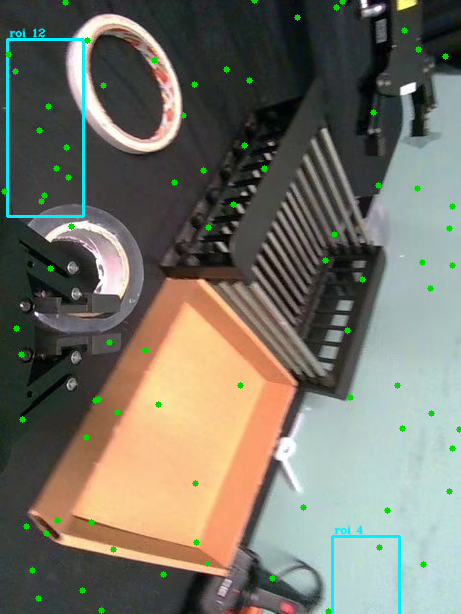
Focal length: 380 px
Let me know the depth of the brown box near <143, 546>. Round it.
Judging by eye, the brown box near <143, 546> is 0.29 m from the camera.
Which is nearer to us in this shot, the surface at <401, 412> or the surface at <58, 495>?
Weighing the surface at <401, 412> against the surface at <58, 495> for camera distance, the nearer is the surface at <58, 495>.
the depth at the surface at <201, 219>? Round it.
The distance between the camera and the surface at <201, 219> comes out to 0.33 m.
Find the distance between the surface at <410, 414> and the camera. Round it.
Relative to the camera, the surface at <410, 414> sits at a depth of 0.46 m.
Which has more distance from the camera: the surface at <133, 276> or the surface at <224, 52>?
Seen from the camera, of the surface at <224, 52> and the surface at <133, 276> the further one is the surface at <224, 52>.
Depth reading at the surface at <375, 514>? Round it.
The surface at <375, 514> appears at a camera distance of 0.41 m.
